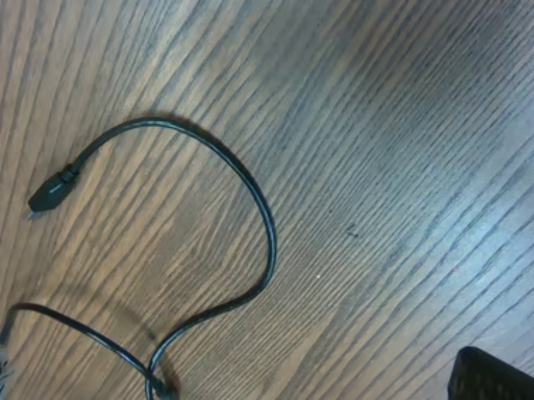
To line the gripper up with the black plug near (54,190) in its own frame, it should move 105 mm left and 35 mm down.
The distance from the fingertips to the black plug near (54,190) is 208 mm.
